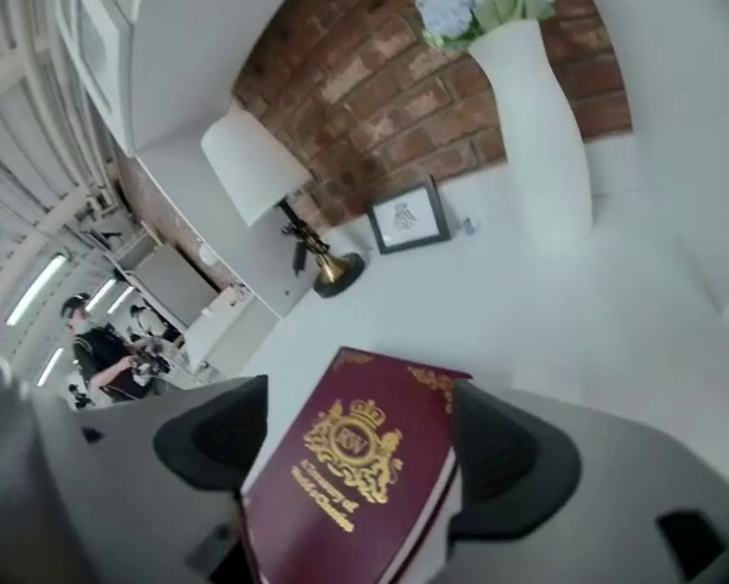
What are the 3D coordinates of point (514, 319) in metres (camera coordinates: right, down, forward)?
(0.157, 0.031, 0.202)

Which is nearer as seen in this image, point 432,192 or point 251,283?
point 432,192

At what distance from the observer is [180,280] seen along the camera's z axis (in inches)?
72.01

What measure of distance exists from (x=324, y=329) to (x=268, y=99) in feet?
1.82

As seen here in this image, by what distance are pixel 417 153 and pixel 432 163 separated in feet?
0.12

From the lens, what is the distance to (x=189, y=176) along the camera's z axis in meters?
0.34

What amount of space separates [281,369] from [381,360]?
0.825 ft

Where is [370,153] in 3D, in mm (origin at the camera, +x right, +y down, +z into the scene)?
(14, -297, 409)

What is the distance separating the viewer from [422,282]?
32.6 centimetres

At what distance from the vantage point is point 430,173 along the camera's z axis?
389 mm

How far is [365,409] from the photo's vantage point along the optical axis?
0.576 feet

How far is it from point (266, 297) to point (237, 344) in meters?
0.61

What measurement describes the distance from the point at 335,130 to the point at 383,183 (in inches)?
6.29

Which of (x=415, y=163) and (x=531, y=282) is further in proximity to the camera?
(x=415, y=163)

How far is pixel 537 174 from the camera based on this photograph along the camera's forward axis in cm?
18.0

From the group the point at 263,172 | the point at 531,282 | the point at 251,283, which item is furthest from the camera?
the point at 251,283

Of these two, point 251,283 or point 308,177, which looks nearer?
point 308,177

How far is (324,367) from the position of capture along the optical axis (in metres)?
0.32

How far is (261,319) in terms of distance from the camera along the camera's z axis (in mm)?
1007

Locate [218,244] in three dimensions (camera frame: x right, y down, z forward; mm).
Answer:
(-314, -97, 402)

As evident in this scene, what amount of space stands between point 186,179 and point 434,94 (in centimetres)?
51.6

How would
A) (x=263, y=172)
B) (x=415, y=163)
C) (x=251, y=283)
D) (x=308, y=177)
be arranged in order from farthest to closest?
(x=251, y=283) > (x=415, y=163) > (x=308, y=177) > (x=263, y=172)

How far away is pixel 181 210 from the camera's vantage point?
1.120 ft
